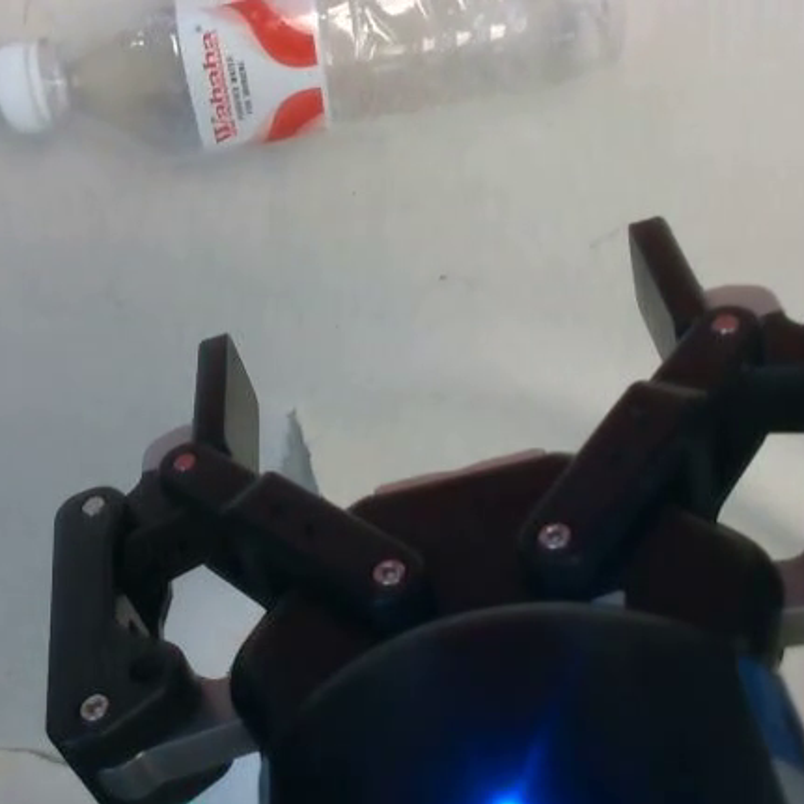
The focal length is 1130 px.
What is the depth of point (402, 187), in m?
0.496
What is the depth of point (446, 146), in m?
0.485
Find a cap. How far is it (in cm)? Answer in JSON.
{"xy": [27, 69], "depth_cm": 41.6}
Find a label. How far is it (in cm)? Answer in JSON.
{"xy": [250, 51], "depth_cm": 39.4}
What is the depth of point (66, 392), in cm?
55.2
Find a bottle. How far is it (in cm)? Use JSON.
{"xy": [213, 73], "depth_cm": 39.8}
